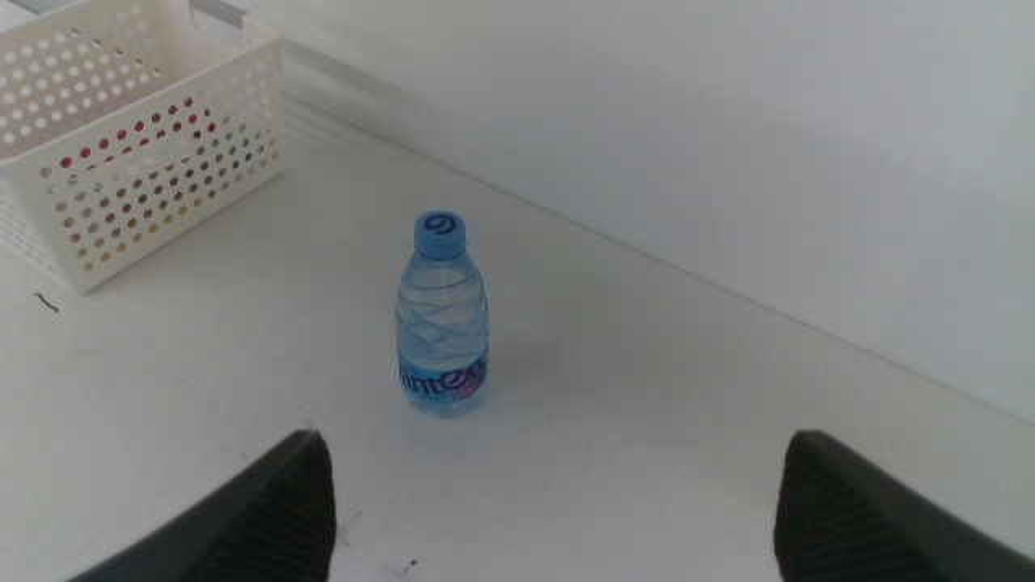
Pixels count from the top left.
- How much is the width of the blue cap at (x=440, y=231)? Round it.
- Around 0.03 m
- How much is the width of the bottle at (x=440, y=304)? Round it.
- Around 0.06 m
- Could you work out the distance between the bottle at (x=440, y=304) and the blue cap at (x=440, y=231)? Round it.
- Around 0.05 m
